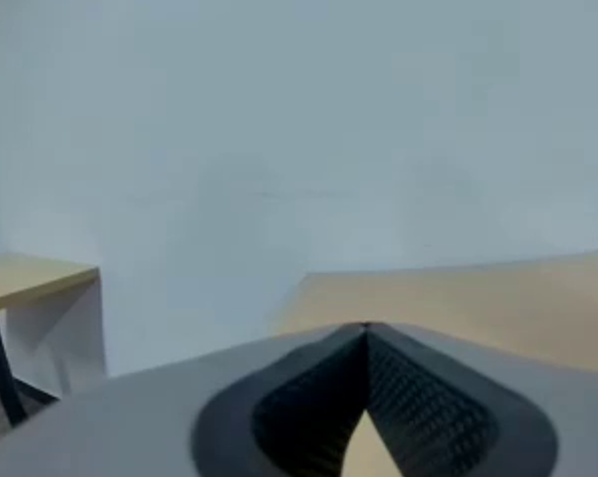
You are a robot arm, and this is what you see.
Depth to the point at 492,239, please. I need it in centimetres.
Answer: about 73.3 centimetres
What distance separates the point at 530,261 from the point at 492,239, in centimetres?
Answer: about 14.1 centimetres
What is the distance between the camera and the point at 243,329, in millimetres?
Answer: about 896 millimetres
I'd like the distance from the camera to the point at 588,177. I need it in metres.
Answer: about 0.643 metres
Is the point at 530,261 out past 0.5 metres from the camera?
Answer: yes
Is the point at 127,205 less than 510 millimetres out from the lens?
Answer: no
